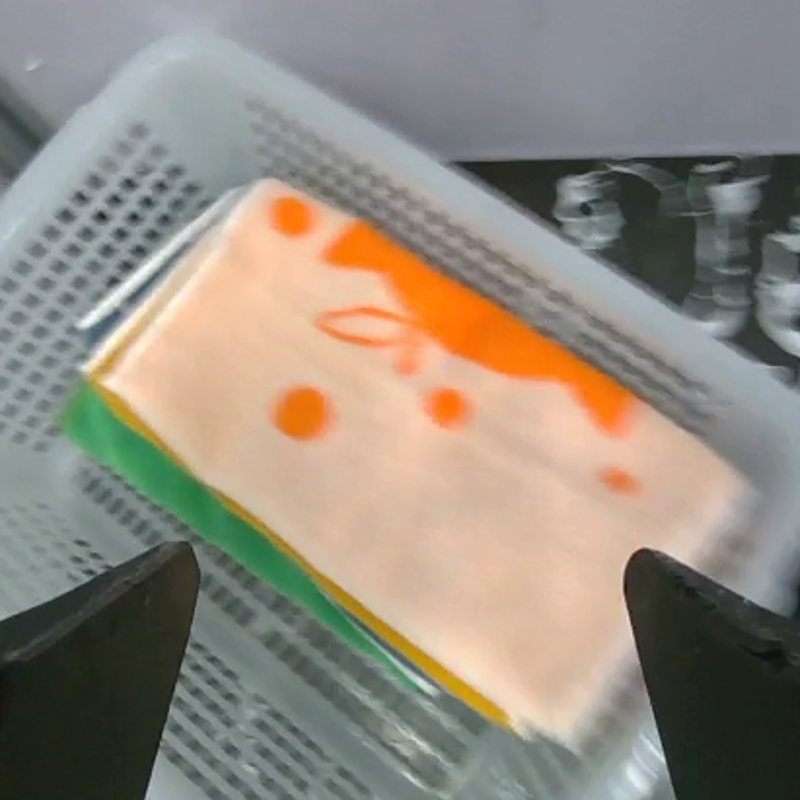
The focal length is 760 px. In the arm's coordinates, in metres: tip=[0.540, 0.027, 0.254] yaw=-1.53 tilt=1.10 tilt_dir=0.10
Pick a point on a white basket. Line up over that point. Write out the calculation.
White basket: at (310, 779)
Spot straight below the gripper: (457, 610)
Error right in the picture ≈ -0.068 m
Error up in the picture ≈ -0.071 m
Picture right, in the arm's axes = (cos(yaw), sin(yaw)) = (cos(-1.53), sin(-1.53)) = (0.041, -0.999)
Picture up, in the arm's axes = (-sin(yaw), cos(yaw)) = (0.999, 0.041)
Move = error right × picture right + error up × picture up = -0.068 × (0.041, -0.999) + (-0.071) × (0.999, 0.041) = (-0.074, 0.065) m
Target = tip + move = (0.540, 0.027) + (-0.074, 0.065) = (0.466, 0.092) m
Distance to move = √((-0.074)² + 0.065²) = 0.098 m
Lined up already (within 0.02 m)? 0.098 ≥ 0.02, so no
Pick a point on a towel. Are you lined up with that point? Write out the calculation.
Towel: at (440, 458)
Spot straight below the gripper: (457, 610)
Error right in the picture ≈ -0.007 m
Error up in the picture ≈ 0.060 m
Picture right, in the arm's axes = (cos(yaw), sin(yaw)) = (cos(-1.53), sin(-1.53)) = (0.041, -0.999)
Picture up, in the arm's axes = (-sin(yaw), cos(yaw)) = (0.999, 0.041)
Move = error right × picture right + error up × picture up = -0.007 × (0.041, -0.999) + 0.060 × (0.999, 0.041) = (0.060, 0.009) m
Target = tip + move = (0.540, 0.027) + (0.060, 0.009) = (0.600, 0.036) m
Distance to move = √(0.060² + 0.009²) = 0.061 m
Lined up (within 0.02 m)? 0.061 ≥ 0.02, so no
